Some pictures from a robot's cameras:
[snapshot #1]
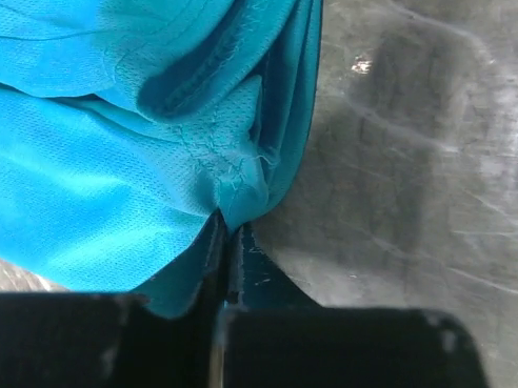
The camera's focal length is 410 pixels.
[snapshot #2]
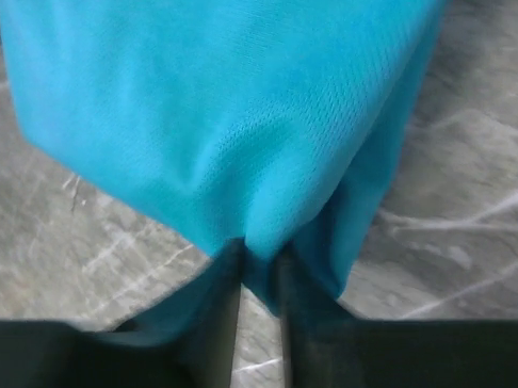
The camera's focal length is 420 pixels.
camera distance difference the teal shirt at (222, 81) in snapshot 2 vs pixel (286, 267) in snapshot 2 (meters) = 0.038
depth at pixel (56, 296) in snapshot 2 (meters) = 0.346
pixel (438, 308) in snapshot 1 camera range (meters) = 0.134
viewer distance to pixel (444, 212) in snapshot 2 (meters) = 0.145
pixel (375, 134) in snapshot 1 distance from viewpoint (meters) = 0.121
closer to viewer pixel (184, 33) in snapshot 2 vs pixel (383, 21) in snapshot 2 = pixel (383, 21) in snapshot 2
